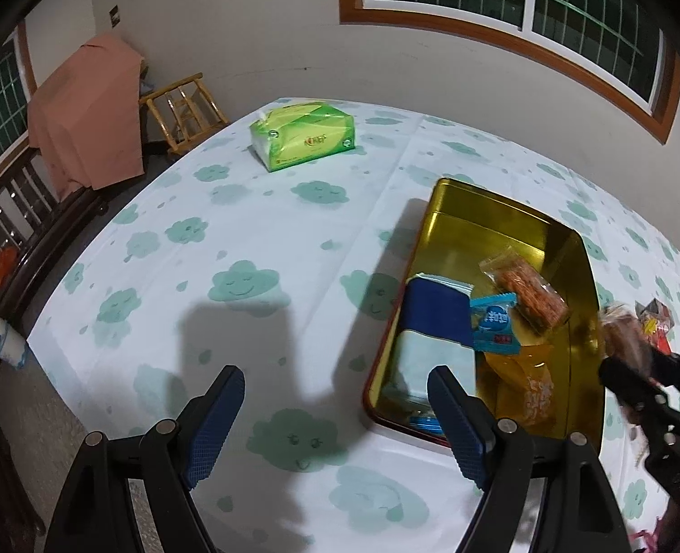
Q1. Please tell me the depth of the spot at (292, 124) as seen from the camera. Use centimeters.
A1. Approx. 33.9 cm

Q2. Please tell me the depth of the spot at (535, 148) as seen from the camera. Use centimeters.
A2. Approx. 89.6 cm

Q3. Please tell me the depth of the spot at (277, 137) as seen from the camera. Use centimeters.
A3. Approx. 33.6 cm

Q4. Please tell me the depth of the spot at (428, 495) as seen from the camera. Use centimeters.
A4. Approx. 13.5 cm

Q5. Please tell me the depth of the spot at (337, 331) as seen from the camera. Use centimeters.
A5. Approx. 21.3 cm

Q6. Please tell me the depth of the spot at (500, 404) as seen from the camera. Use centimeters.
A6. Approx. 16.2 cm

